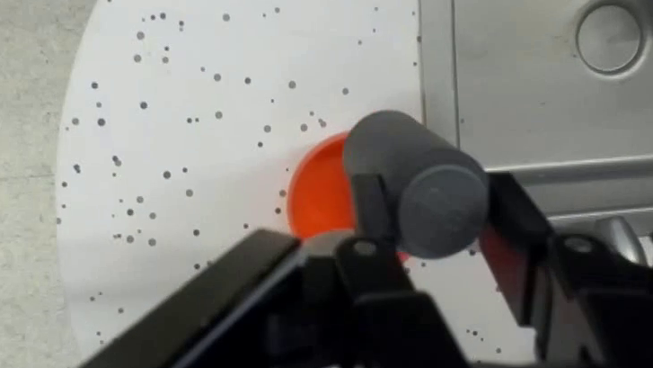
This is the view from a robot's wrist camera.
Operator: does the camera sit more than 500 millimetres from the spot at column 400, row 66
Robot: nope
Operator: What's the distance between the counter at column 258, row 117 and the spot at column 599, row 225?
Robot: 155 millimetres
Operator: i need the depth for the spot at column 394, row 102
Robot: 293 millimetres
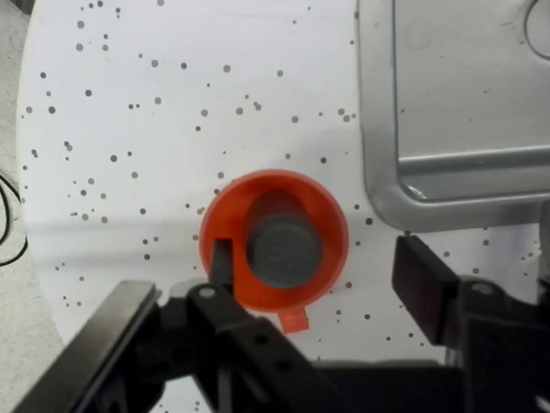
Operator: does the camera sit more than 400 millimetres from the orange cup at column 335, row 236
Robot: nope
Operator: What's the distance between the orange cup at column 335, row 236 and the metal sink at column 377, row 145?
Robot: 54 millimetres
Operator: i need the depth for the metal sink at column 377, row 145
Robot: 207 millimetres
